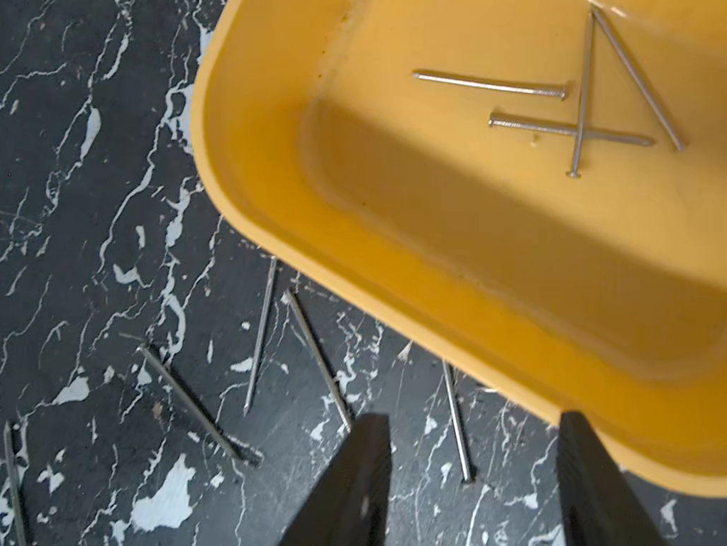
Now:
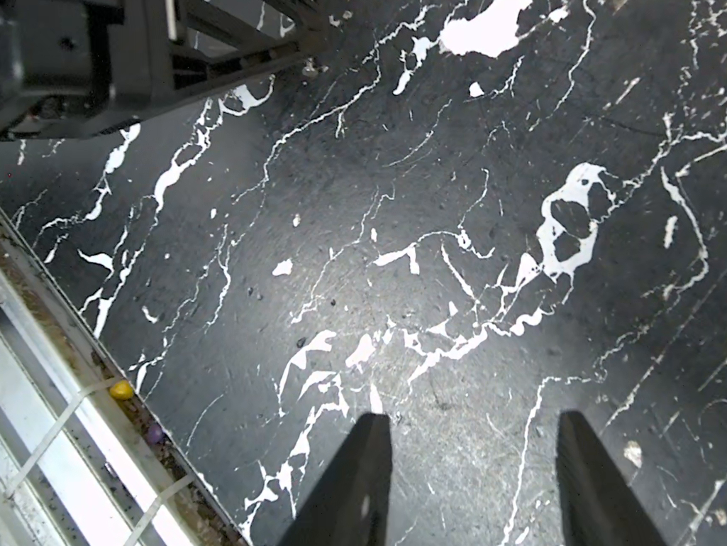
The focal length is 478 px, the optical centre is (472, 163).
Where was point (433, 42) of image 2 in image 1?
[127, 523]
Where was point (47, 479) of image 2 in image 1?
out of view
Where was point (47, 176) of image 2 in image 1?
out of view
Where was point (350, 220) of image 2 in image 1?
out of view
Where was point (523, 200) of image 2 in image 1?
out of view
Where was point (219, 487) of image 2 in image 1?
out of view
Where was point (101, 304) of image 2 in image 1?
out of view
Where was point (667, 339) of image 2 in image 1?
out of view
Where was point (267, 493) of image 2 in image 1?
out of view
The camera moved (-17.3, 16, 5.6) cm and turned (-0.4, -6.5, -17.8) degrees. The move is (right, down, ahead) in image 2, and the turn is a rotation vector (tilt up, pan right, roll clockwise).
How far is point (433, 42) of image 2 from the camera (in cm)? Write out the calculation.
Match in image 1: (127, 523)
Lens distortion: small, but non-square pixels can throw off triangulation
Estimated depth ≈ 20.7 cm
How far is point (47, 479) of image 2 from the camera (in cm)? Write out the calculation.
Match in image 1: out of view, so can't triangulate
Estimated depth ≈ 22.6 cm
